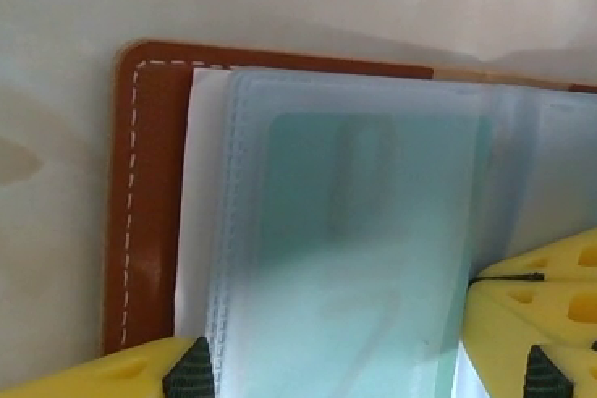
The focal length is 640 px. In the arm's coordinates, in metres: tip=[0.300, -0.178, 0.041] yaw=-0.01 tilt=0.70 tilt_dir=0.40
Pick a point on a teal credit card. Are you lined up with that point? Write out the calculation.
Teal credit card: pixel (348, 283)
Going straight down, the gripper lands at: (306, 327)
Offset right in the image ~ 0.009 m
Offset up in the image ~ 0.006 m
Image right, in the arm's axes = (cos(yaw), sin(yaw)) = (cos(-0.01), sin(-0.01)) = (1.000, -0.010)
Image up, in the arm's axes = (-sin(yaw), cos(yaw)) = (0.010, 1.000)
Move = offset right * image right + offset up * image up = 0.009 * (1.000, -0.010) + 0.006 * (0.010, 1.000) = (0.009, 0.006) m
New position = tip + move = (0.300, -0.178) + (0.009, 0.006) = (0.309, -0.172) m
Length of the move = sqrt(0.009**2 + 0.006**2) = 0.011 m
Lined up (within 0.02 m)? 0.011 < 0.02, so yes
